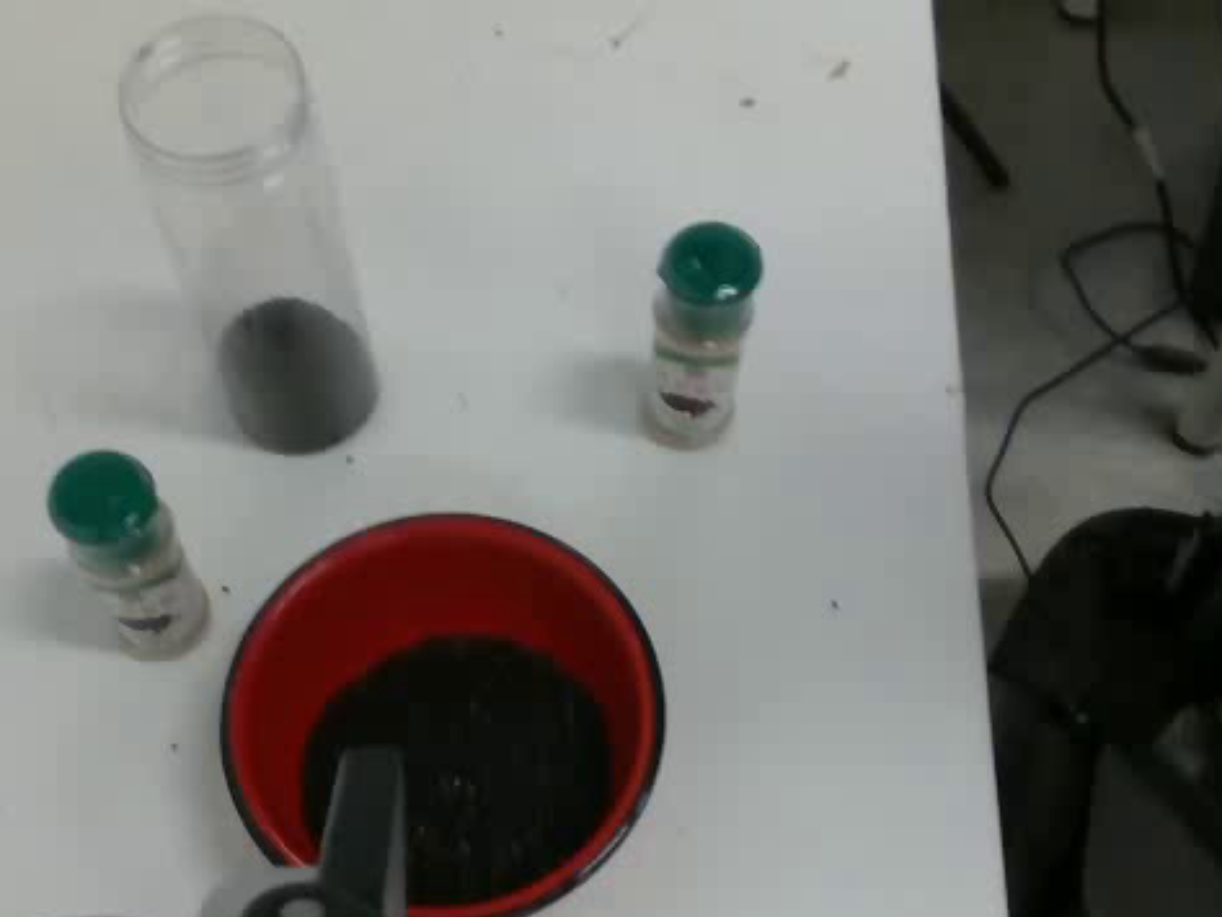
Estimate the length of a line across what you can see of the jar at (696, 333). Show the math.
Actual size ~ 3.3 cm
Edge pixels: (655, 328), (742, 340)
Size in the image = sqrt((742 - 655)**2 + (340 - 328)**2) = 88 px
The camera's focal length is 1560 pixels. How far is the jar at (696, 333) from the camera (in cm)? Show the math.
Distance from the camera = focal length * actual size / size in the image = 1560 * 3.3 / 88 = 58.5 cm
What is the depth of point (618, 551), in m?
0.630
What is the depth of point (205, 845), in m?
0.588
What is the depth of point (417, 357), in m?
0.676
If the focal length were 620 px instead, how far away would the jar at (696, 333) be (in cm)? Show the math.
Distance from the camera = focal length * actual size / size in the image = 620 * 3.3 / 88 = 23.2 cm
